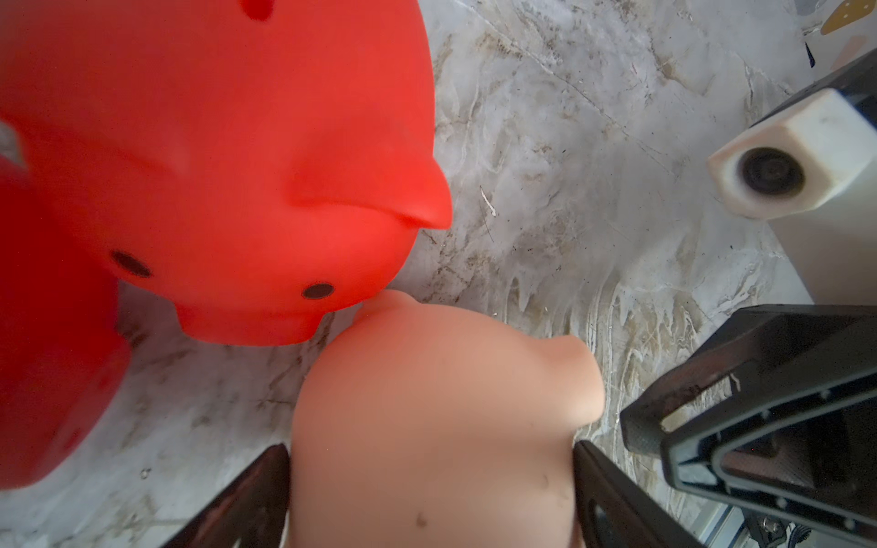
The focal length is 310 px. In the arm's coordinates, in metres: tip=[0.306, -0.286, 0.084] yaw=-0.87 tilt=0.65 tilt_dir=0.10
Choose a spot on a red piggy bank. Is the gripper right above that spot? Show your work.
Red piggy bank: at (226, 130)
Spot straight below the gripper: (433, 459)
Error right in the image: about -0.050 m
Error up in the image: about 0.075 m
Image right, in the arm's axes = (cos(yaw), sin(yaw)) = (cos(-0.87), sin(-0.87)) = (0.645, -0.764)
Image up, in the arm's axes = (-sin(yaw), cos(yaw)) = (0.764, 0.645)
Move = error right * image right + error up * image up = -0.050 * (0.645, -0.764) + 0.075 * (0.764, 0.645) = (0.025, 0.087) m
Goal = tip + move = (0.306, -0.286) + (0.025, 0.087) = (0.331, -0.199) m
Distance to move = sqrt(0.025^2 + 0.087^2) = 0.091 m
Lined up (within 0.02 m)? 0.091 >= 0.02, so no
